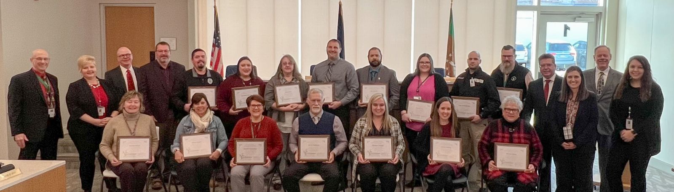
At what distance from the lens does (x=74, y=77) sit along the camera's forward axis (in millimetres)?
7438

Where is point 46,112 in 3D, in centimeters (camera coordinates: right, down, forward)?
(-287, 16, 464)

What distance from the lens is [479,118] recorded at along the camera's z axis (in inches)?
186

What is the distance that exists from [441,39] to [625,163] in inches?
156

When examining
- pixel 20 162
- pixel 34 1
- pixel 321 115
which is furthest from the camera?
pixel 34 1

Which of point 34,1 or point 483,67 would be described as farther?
point 483,67

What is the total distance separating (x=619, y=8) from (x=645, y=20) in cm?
84

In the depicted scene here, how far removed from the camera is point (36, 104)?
4574mm

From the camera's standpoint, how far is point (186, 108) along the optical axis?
15.8 feet

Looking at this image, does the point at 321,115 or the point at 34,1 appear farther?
the point at 34,1

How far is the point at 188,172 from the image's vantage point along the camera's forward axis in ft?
14.0

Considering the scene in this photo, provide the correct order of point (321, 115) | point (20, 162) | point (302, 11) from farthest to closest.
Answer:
point (302, 11)
point (321, 115)
point (20, 162)

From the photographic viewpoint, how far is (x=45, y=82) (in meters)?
4.71

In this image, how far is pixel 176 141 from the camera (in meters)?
4.46

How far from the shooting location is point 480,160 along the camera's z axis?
4262 mm

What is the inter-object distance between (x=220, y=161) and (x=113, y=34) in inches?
182

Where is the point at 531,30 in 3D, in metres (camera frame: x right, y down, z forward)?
(3.25, -1.09, 7.86)

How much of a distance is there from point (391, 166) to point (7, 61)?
5.12 meters

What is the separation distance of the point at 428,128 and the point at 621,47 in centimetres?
483

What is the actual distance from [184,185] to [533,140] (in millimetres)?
3158

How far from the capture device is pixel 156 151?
14.8ft

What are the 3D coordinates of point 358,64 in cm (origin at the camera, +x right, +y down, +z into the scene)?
(36, -53, 800)

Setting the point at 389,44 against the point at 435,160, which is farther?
the point at 389,44
